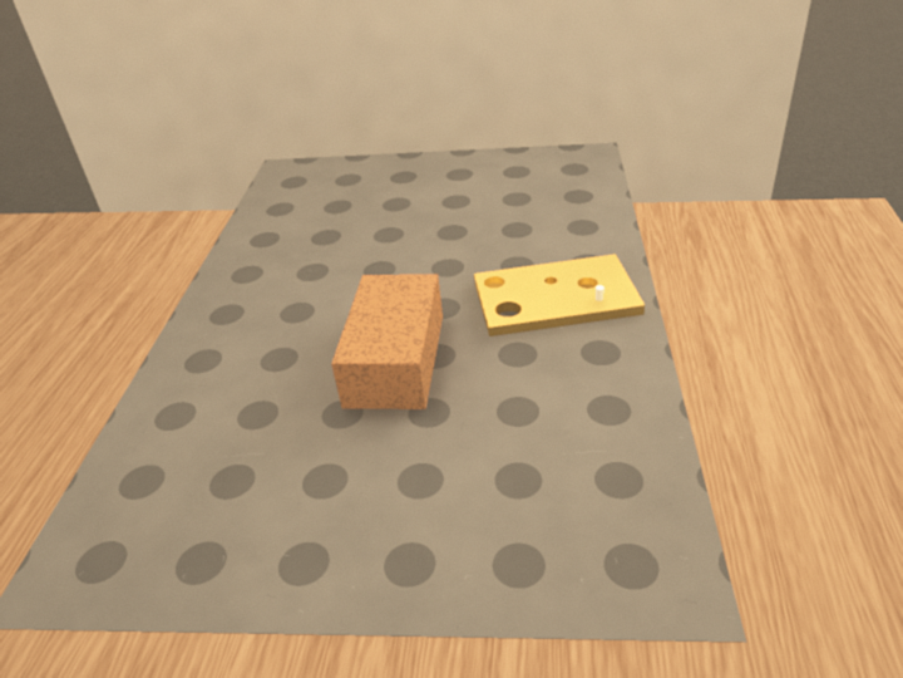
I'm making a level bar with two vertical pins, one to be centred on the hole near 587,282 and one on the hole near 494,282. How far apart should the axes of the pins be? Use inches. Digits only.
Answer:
3
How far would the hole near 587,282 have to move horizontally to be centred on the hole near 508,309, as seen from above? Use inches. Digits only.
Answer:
3
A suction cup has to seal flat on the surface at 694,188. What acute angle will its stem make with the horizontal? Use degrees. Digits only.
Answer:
0
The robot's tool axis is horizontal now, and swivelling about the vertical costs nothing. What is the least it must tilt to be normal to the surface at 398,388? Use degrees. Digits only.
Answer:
0
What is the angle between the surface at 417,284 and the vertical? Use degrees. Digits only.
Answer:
90
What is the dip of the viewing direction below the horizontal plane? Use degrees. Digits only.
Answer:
38
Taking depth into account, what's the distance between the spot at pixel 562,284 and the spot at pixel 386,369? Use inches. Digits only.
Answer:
7
